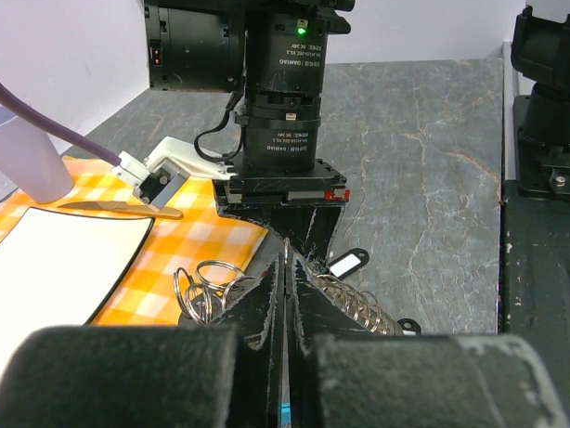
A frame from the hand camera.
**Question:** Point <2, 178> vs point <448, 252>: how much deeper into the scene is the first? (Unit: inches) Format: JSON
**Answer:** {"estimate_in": 10.1}

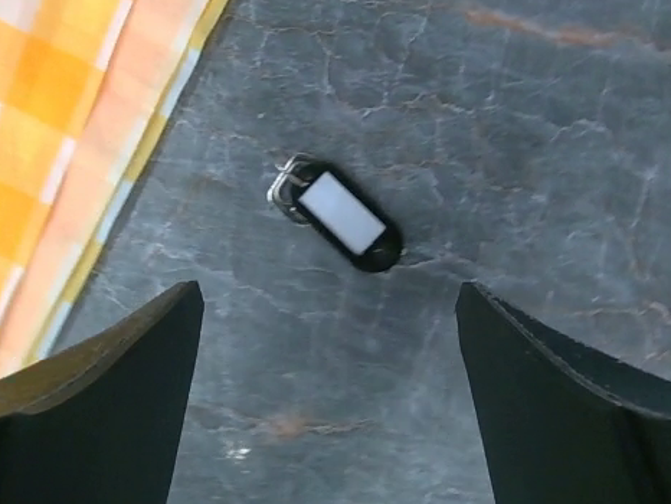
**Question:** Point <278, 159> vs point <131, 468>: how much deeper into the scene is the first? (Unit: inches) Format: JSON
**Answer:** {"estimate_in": 3.9}

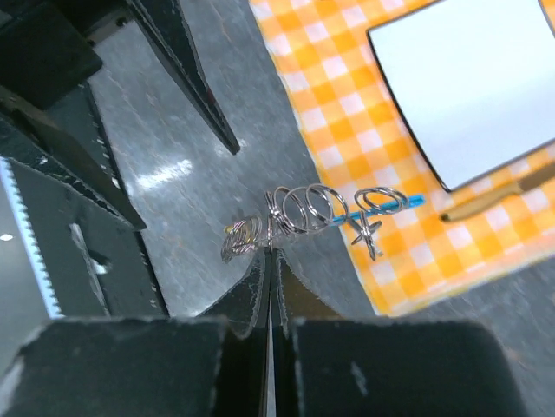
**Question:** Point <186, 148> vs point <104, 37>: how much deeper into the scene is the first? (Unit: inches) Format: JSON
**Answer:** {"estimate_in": 9.7}

